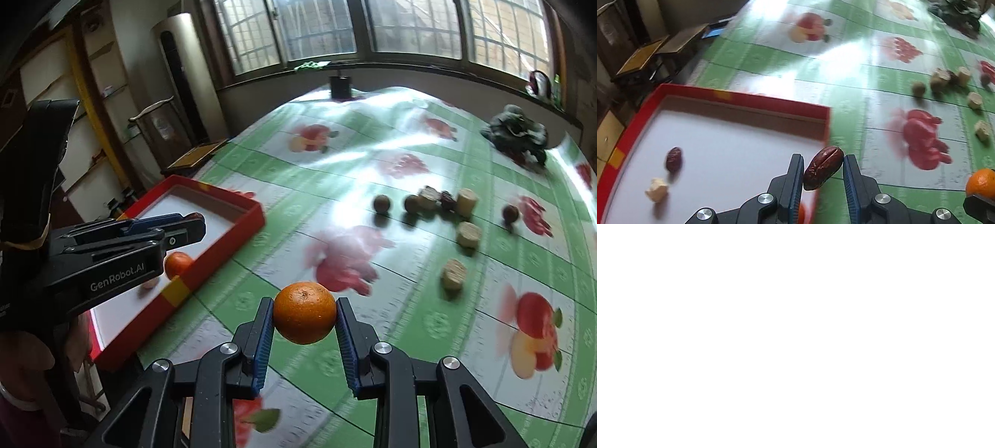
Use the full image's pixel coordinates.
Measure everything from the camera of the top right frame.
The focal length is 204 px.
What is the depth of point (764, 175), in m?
0.188
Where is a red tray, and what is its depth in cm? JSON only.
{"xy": [745, 104], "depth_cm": 23.6}
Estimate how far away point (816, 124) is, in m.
0.233
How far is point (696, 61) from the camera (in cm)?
29.3
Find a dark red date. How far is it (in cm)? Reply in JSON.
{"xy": [824, 167], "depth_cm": 11.2}
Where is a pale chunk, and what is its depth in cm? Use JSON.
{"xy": [657, 189], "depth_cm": 14.1}
